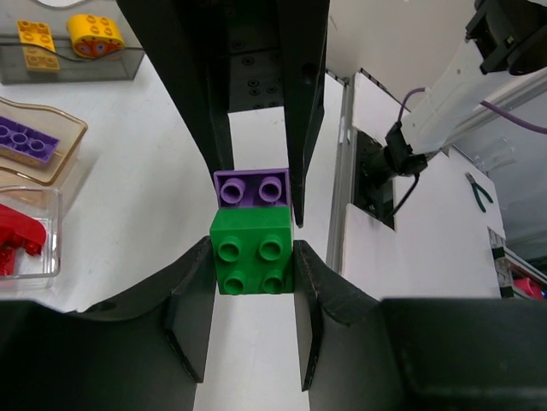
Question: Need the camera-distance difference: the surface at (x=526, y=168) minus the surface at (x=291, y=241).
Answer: 91.4 cm

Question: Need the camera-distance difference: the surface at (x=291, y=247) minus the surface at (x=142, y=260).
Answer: -24.6 cm

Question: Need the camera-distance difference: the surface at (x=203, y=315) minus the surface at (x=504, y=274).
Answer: -73.1 cm

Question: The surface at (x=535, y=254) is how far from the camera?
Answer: 249.2 cm

